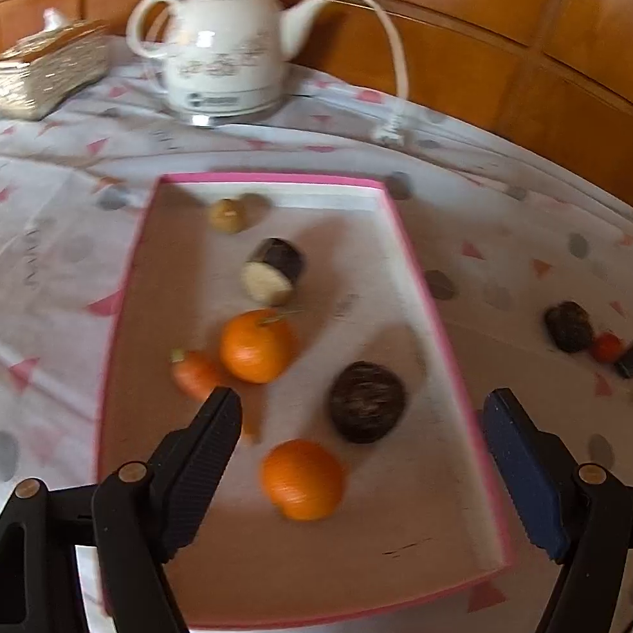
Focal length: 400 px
1. Could the gripper sweep through the whole left half of the photo and hit the small red tomato at pixel (605, 349)?
[a] no
[b] yes
[a]
2. From the camera's view, the space between the white electric kettle and the dark round fruit at pixel (365, 395) lies on which side of the dark round fruit at pixel (365, 395), right or left?
[a] left
[b] right
[a]
3. Scanning the image from left to right, is the small red tomato at pixel (605, 349) passed before the white electric kettle?
[a] no
[b] yes
[a]
4. If your eyes travel up the frame, which of the small red tomato at pixel (605, 349) or the white electric kettle is the final one they meet?
[a] the small red tomato
[b] the white electric kettle
[b]
